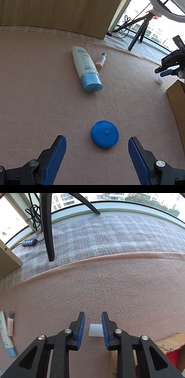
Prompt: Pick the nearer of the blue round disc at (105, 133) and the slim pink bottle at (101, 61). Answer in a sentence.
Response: The blue round disc is closer to the camera.

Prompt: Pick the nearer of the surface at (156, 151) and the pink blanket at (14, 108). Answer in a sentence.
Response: The pink blanket at (14, 108) is closer to the camera.

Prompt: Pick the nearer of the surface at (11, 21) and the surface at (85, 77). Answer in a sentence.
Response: The surface at (85, 77) is closer to the camera.

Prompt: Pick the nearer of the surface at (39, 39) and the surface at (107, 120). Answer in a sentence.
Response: The surface at (107, 120) is closer to the camera.

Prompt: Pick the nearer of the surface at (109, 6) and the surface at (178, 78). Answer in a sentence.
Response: The surface at (109, 6) is closer to the camera.

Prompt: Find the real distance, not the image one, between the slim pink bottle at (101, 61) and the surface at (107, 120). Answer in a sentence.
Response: It comes to 15.6cm.

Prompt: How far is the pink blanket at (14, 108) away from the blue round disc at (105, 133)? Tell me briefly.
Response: Approximately 16.5cm.

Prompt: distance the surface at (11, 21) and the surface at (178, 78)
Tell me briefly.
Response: Looks like 77.7cm.

